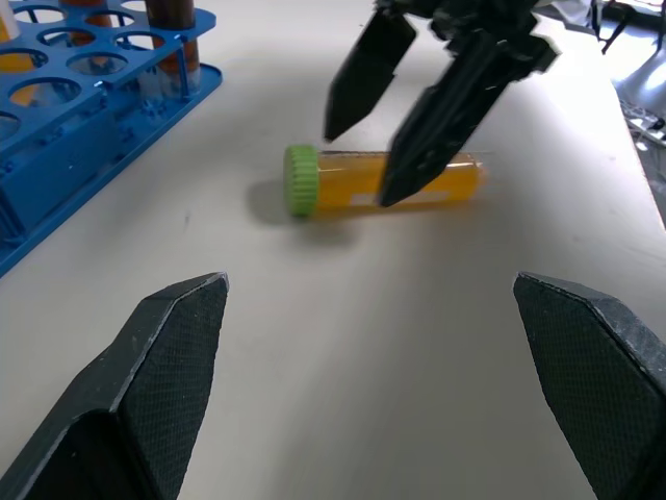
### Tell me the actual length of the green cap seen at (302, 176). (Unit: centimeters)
3.4 centimeters

